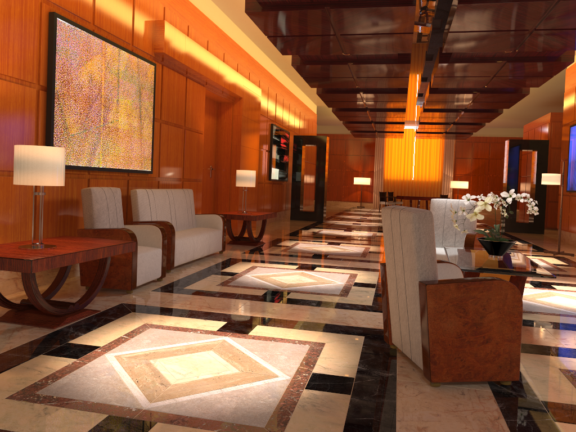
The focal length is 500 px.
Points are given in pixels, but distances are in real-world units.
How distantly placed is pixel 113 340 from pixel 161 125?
417 cm

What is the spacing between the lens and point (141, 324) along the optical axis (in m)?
3.66

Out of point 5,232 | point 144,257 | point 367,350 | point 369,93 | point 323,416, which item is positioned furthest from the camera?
point 369,93

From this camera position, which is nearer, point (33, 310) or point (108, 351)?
point (108, 351)

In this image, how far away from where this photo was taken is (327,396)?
8.34 ft

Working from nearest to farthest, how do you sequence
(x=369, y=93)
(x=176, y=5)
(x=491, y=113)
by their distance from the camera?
(x=176, y=5), (x=369, y=93), (x=491, y=113)

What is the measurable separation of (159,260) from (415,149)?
2157 centimetres

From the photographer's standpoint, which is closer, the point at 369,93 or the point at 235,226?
the point at 235,226

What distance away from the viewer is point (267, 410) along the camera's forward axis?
236 centimetres

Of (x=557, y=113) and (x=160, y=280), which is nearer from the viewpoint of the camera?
(x=160, y=280)

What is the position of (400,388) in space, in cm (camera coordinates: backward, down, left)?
(-268, 103, -61)

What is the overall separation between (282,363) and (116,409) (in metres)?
1.02

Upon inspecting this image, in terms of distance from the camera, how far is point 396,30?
23.0ft

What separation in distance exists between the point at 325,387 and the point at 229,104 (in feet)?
26.0

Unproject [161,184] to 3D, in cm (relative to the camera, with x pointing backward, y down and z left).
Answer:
(-700, -16, 177)

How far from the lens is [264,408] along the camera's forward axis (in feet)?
7.80

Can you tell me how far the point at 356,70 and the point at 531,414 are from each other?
789 cm

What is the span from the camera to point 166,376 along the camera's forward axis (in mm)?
2722

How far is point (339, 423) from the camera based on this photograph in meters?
2.25

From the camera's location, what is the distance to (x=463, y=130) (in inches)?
719

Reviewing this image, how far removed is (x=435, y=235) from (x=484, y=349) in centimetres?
346

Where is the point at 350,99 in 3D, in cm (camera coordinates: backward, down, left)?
(-1277, -247, -161)

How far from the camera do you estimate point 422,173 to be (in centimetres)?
2495
